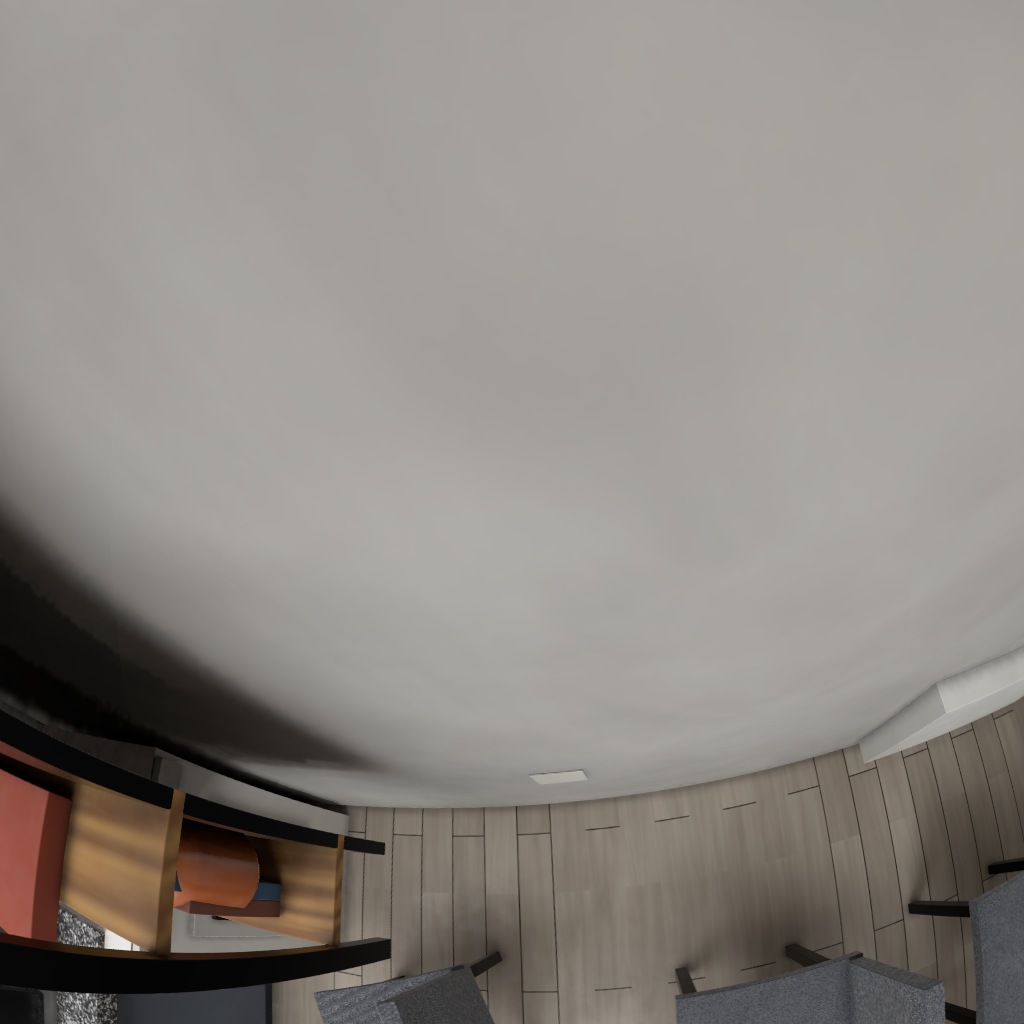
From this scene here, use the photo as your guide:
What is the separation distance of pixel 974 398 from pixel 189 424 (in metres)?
0.52

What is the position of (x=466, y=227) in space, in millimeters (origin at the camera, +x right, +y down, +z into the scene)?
(-19, -118, 190)

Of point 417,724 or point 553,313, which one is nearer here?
point 553,313

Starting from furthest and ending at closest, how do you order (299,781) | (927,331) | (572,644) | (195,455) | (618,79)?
(299,781) > (572,644) > (195,455) > (927,331) > (618,79)

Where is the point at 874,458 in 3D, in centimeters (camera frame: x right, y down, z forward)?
(25.7, -3.8, 29.8)

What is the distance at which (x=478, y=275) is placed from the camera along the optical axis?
0.681ft

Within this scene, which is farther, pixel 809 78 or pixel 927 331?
pixel 927 331

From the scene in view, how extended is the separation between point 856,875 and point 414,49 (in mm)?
1920

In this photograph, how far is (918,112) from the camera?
12.6cm

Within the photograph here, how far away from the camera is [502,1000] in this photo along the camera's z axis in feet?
3.48

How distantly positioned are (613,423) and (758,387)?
86 mm

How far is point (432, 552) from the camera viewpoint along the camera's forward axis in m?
0.36

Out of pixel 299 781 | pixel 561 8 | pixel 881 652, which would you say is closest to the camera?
pixel 561 8

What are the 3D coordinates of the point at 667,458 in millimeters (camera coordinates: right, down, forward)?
(94, -32, 298)

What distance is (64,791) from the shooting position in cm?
40.5

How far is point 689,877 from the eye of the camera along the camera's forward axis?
3.965 ft

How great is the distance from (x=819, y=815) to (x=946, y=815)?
0.49 meters

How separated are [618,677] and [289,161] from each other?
1.881ft

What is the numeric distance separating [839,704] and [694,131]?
102.0cm

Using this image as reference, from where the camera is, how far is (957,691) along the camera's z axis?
807 millimetres

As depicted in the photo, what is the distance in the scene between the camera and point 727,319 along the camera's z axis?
22.4cm

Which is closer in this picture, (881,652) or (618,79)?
(618,79)

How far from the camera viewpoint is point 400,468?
11.76 inches
